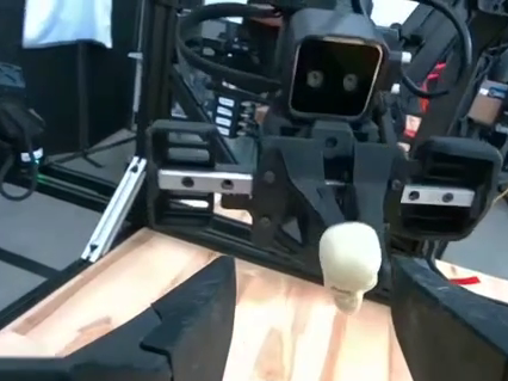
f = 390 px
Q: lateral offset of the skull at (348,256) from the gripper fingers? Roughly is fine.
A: right 1cm
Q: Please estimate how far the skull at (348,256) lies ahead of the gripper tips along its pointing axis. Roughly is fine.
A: 2cm
